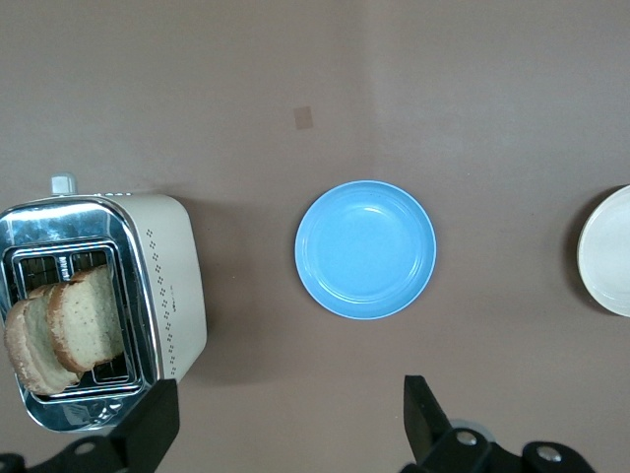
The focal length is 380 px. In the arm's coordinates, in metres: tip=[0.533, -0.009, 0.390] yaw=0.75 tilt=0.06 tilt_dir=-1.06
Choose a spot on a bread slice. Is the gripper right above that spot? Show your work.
Bread slice: at (84, 324)
Going straight down, the gripper lands at: (314, 245)
Error right in the picture ≈ -0.222 m
Error up in the picture ≈ -0.046 m
Picture right, in the arm's axes = (cos(yaw), sin(yaw)) = (cos(0.75), sin(0.75)) = (0.732, 0.682)
Picture up, in the arm's axes = (-sin(yaw), cos(yaw)) = (-0.682, 0.732)
Move = error right * picture right + error up * picture up = -0.222 * (0.732, 0.682) + (-0.046) * (-0.682, 0.732) = (-0.131, -0.185) m
Target = tip + move = (0.533, -0.009) + (-0.131, -0.185) = (0.402, -0.194) m
Length of the move = sqrt((-0.131)^2 + (-0.185)^2) = 0.227 m
Lined up (within 0.02 m)? 0.227 >= 0.02, so no
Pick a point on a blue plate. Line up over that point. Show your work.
Blue plate: at (366, 236)
Going straight down, the gripper lands at: (314, 245)
Error right in the picture ≈ 0.075 m
Error up in the picture ≈ 0.012 m
Picture right, in the arm's axes = (cos(yaw), sin(yaw)) = (cos(0.75), sin(0.75)) = (0.732, 0.682)
Picture up, in the arm's axes = (-sin(yaw), cos(yaw)) = (-0.682, 0.732)
Move = error right * picture right + error up * picture up = 0.075 * (0.732, 0.682) + 0.012 * (-0.682, 0.732) = (0.047, 0.060) m
Target = tip + move = (0.533, -0.009) + (0.047, 0.060) = (0.580, 0.051) m
Length of the move = sqrt(0.047^2 + 0.060^2) = 0.076 m
Lined up before moving (within 0.02 m)? 0.076 >= 0.02, so no
